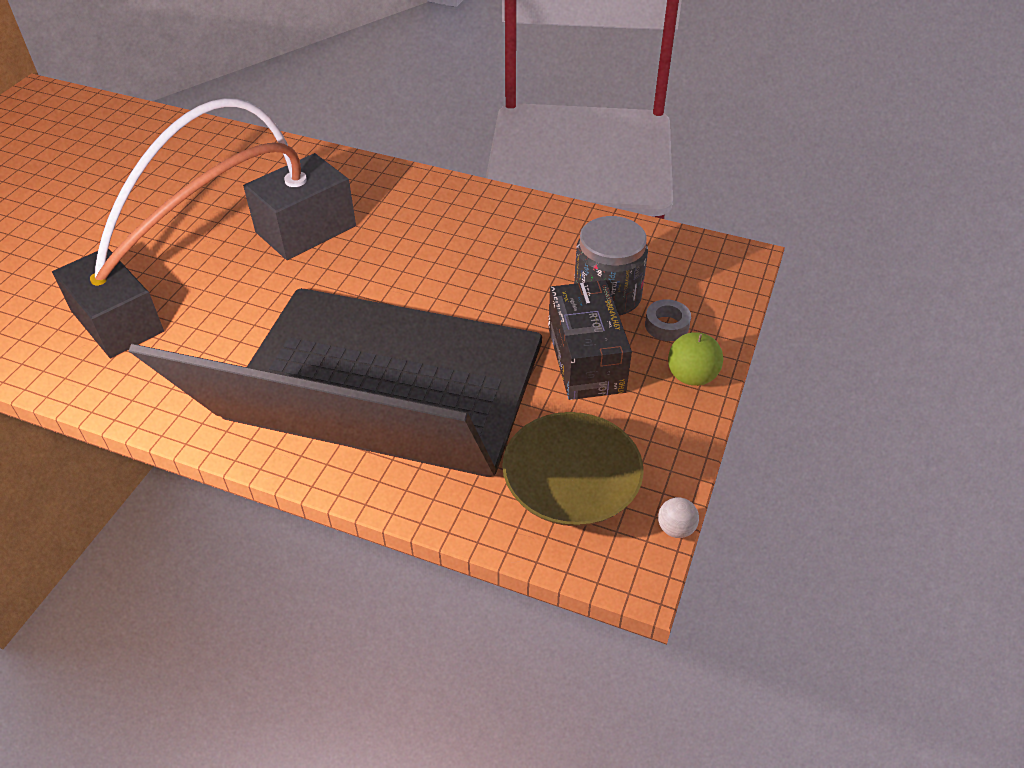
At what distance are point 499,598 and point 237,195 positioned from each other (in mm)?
1018

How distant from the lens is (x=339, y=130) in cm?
313.3

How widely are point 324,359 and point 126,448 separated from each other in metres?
0.24

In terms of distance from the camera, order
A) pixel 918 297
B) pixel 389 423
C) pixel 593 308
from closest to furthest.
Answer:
pixel 389 423
pixel 593 308
pixel 918 297

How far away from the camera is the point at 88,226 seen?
4.123ft

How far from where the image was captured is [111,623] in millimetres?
1888

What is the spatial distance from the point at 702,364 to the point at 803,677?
105.9cm

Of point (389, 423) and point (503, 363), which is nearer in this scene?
point (389, 423)

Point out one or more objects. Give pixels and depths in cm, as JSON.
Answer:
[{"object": "laptop", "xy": [376, 364], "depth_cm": 106.2}, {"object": "bowl", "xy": [572, 468], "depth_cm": 97.1}]

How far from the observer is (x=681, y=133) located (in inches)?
122.80

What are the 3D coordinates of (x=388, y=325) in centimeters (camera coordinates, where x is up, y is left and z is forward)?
(7.1, 14.9, 110.7)

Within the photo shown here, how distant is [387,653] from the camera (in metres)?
1.84

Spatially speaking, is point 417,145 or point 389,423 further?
point 417,145

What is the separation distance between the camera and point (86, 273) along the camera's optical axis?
108.7 cm

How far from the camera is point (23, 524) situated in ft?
5.93

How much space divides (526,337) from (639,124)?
4.577 feet

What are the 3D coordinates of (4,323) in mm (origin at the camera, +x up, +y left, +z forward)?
(74, 624, 1127)

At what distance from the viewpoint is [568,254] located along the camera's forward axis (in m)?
1.22
